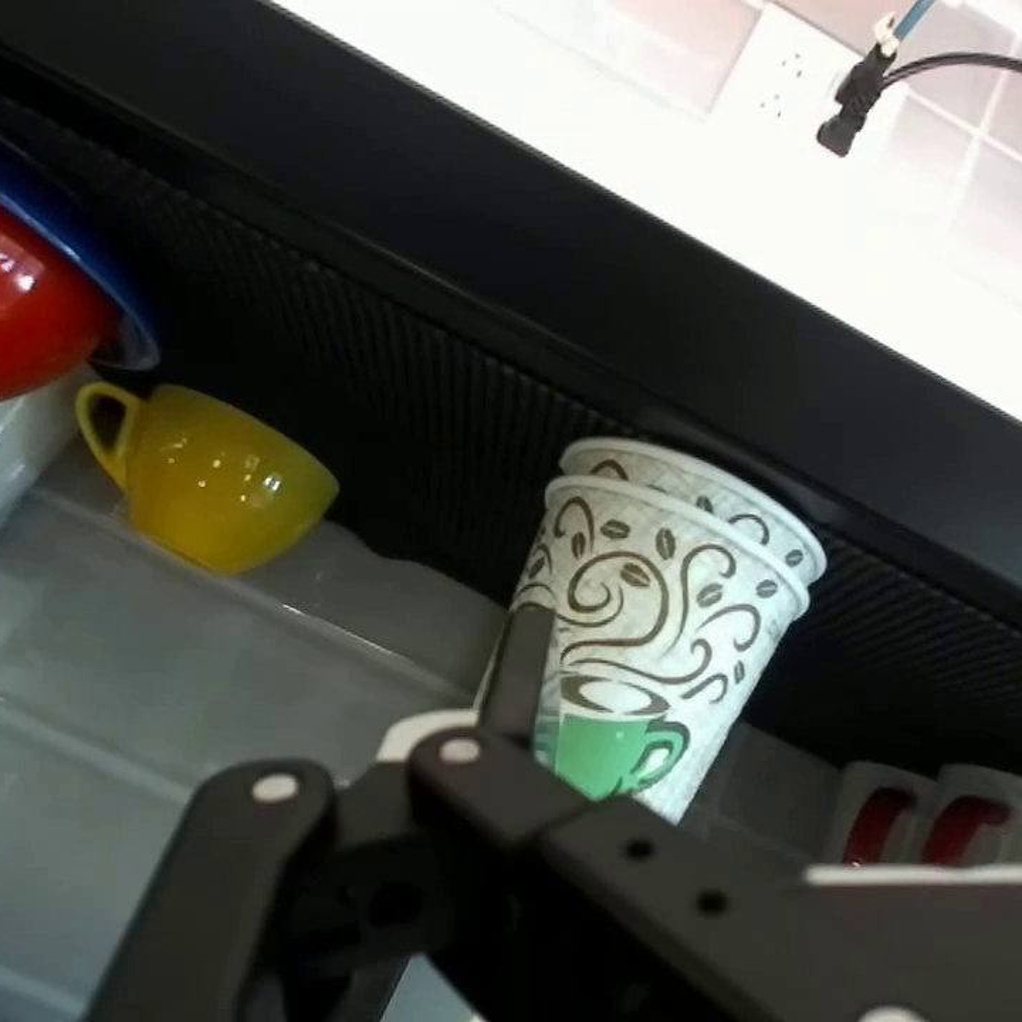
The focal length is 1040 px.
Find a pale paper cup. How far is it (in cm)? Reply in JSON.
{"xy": [673, 601], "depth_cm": 28.0}
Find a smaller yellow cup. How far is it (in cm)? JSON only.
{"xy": [232, 491], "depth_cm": 45.5}
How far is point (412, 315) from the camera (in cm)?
28.2
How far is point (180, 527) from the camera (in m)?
0.454
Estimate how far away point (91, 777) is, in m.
0.514
